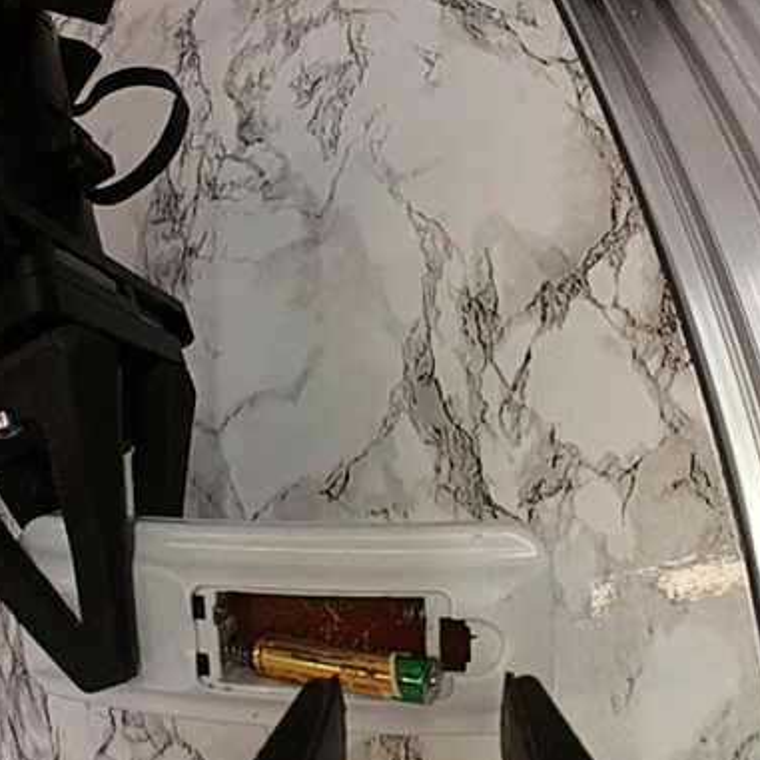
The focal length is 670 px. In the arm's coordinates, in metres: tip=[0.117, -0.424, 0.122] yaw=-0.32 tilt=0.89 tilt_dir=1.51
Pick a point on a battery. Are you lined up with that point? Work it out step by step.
Battery: at (399, 677)
Spot straight below the gripper: (480, 689)
Gap right in the image ≈ -0.015 m
Gap up in the image ≈ 0.004 m
Image right, in the arm's axes = (cos(yaw), sin(yaw)) = (cos(-0.32), sin(-0.32)) = (0.949, -0.315)
Image up, in the arm's axes = (-sin(yaw), cos(yaw)) = (0.315, 0.949)
Move = gap right × image right + gap up × image up = -0.015 × (0.949, -0.315) + 0.004 × (0.315, 0.949) = (-0.013, 0.009) m
New position = tip + move = (0.117, -0.424) + (-0.013, 0.009) = (0.104, -0.415) m
Distance to move = √((-0.013)² + 0.009²) = 0.016 m
Lined up (within 0.02 m)? 0.016 < 0.02, so yes
